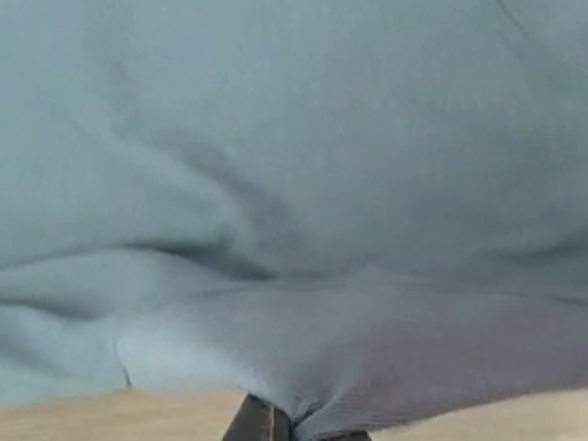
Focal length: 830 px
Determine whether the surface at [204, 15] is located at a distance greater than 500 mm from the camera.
nope
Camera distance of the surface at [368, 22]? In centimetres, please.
Maybe 35.8 cm.
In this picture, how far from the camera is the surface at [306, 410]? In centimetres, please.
It's roughly 12.3 cm from the lens.
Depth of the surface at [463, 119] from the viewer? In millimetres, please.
Approximately 330 mm.
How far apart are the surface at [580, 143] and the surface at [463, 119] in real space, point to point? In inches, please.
Approximately 1.9 in.
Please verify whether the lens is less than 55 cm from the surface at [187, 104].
yep
